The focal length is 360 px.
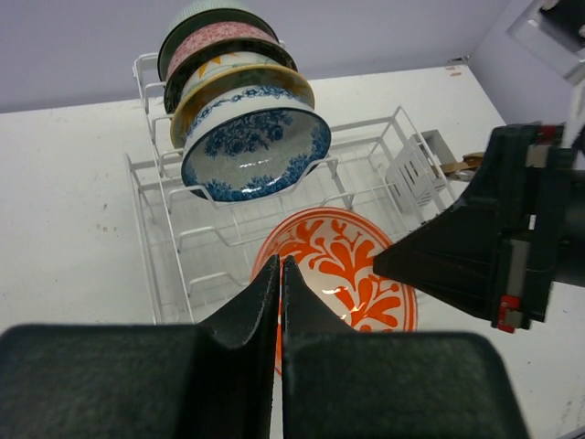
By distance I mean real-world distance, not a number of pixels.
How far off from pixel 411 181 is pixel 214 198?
36.6 centimetres

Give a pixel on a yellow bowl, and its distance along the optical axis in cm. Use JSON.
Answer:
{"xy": [239, 78], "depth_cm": 24.7}

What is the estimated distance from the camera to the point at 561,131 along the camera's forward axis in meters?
0.156

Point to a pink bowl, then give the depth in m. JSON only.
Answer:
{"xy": [224, 34], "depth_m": 0.263}

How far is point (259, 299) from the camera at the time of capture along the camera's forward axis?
0.097m

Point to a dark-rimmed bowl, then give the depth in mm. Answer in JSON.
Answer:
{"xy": [205, 16], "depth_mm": 280}

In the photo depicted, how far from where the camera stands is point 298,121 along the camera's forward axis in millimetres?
298

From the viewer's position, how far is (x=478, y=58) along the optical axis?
84.0 centimetres

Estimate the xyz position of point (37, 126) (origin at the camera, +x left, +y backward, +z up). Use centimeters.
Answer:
(42.5, -57.5, 15.6)

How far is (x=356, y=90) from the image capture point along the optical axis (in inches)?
28.58

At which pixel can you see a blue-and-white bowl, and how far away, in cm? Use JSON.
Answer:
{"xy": [251, 150], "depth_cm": 32.2}

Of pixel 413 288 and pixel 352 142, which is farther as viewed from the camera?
pixel 352 142

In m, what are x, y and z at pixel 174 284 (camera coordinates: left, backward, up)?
(0.175, -0.501, -0.088)

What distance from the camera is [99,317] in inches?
18.44

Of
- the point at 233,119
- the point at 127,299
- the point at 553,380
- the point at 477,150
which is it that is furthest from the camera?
the point at 477,150

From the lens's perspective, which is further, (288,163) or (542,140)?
(288,163)

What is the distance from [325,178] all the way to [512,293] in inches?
18.33

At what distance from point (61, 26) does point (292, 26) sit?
0.351 m

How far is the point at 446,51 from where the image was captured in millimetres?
811

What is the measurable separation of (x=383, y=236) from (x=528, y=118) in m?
0.720

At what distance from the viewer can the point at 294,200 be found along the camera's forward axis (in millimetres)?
590
